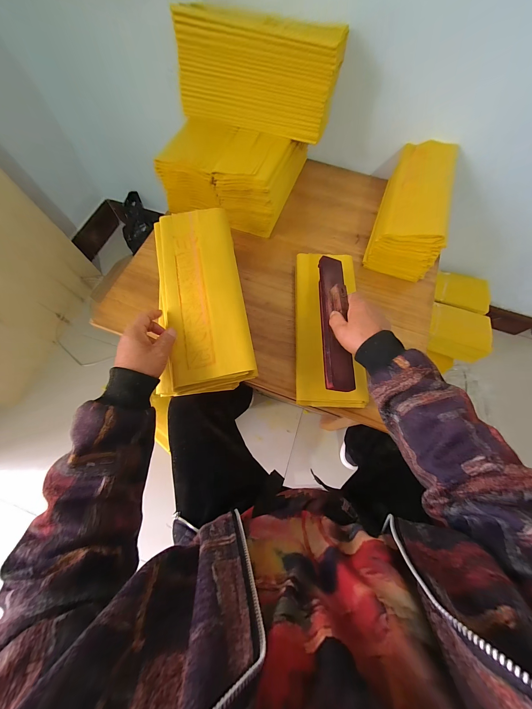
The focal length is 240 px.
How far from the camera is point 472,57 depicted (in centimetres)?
82.5

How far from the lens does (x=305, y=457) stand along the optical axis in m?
0.832

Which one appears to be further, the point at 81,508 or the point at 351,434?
the point at 351,434

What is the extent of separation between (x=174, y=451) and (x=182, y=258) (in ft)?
1.160

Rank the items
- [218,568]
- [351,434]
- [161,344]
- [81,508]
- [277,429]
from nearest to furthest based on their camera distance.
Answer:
[218,568], [81,508], [161,344], [351,434], [277,429]

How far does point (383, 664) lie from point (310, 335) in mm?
394

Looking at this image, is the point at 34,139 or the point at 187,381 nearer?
the point at 187,381

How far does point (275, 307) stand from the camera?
0.515m

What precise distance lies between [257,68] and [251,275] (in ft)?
1.280

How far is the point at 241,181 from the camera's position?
485 mm

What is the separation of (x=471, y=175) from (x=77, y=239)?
1.636 meters

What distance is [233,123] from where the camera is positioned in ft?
1.777

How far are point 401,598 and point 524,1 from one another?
147.0 centimetres

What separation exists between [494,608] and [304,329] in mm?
391

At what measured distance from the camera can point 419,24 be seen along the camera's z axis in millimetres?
904

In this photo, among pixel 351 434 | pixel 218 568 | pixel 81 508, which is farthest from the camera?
pixel 351 434

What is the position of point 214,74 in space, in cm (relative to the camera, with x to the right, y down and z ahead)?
(-10.4, -57.2, 49.2)

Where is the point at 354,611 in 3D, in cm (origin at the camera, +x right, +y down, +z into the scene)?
(7.0, 20.2, 19.0)

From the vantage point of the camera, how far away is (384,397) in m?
0.307

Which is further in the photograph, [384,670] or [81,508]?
[81,508]

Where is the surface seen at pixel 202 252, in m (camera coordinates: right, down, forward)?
(-0.108, -0.174, 0.411)

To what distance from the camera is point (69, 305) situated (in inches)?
38.60

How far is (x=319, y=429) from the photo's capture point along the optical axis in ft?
2.858
